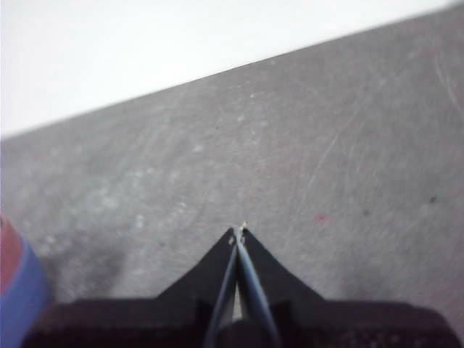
[INFO] end effector to the red bowl located at column 9, row 250 axial: 4 inches
[INFO] TCP aim correction toward the red bowl located at column 9, row 250: left 7 inches; down 3 inches
